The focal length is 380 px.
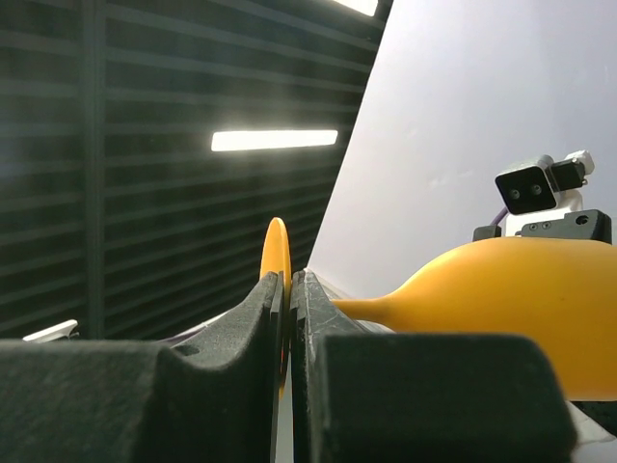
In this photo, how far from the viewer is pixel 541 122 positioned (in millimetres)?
627

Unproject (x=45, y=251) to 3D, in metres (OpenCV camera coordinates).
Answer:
(-1.158, 0.071, 1.650)

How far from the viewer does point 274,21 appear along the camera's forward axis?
6.393 feet

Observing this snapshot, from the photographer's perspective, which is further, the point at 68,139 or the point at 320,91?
the point at 320,91

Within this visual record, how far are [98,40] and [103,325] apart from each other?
1.463m

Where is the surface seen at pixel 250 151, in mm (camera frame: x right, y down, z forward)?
(-359, -505, 2306)

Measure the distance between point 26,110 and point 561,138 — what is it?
5.329 ft

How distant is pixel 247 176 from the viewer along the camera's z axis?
2392 mm

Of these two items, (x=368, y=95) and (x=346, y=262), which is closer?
(x=368, y=95)

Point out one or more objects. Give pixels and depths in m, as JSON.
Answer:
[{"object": "foot disc", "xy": [275, 253], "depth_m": 0.162}, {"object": "bowl", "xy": [521, 299], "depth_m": 0.146}]

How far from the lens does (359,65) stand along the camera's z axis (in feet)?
8.853

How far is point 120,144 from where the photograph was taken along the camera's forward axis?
1662 mm

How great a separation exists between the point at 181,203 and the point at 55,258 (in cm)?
65.7

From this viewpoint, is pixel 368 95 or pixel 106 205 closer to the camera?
pixel 368 95

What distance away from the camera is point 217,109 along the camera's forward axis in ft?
6.426

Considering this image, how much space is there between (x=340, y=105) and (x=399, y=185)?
2.123 metres

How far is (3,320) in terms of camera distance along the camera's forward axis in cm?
166.4

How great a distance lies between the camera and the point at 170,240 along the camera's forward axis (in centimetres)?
216.8
